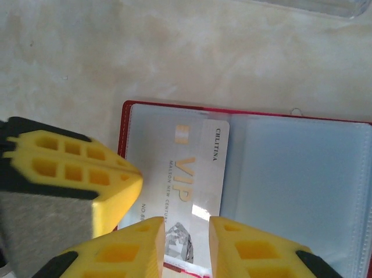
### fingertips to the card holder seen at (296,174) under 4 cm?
no

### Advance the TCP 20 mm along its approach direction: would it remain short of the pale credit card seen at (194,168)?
yes

